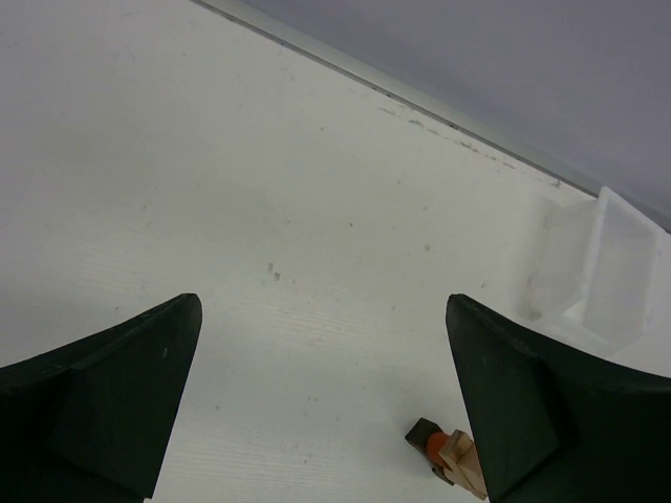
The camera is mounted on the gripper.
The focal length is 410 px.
Question: How much extra distance from the camera does the spot at (531,268) have compared with the spot at (226,363) (metres)? Reply in plain English.
Answer: Looks like 0.159 metres.

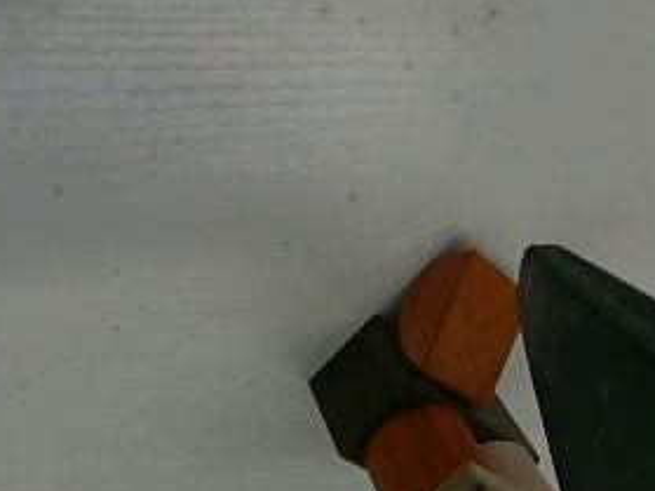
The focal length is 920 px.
Question: How much extra distance from the camera does the spot at (574,132) have compared with the spot at (36,149) (metres)? Reply in plain English.
Answer: Looks like 0.049 metres.

